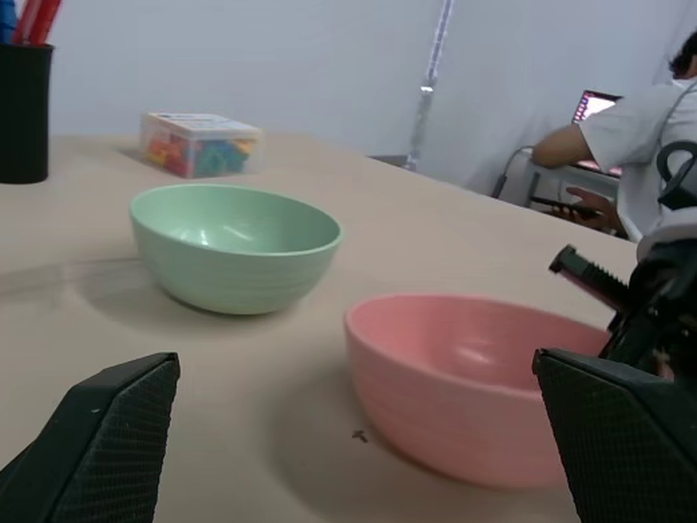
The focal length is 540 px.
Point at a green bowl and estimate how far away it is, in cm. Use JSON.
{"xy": [204, 230], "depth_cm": 38.7}
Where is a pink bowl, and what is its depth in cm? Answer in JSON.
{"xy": [447, 360], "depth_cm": 28.7}
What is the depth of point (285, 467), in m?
0.220
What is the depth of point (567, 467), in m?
0.091
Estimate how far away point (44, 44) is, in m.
0.453
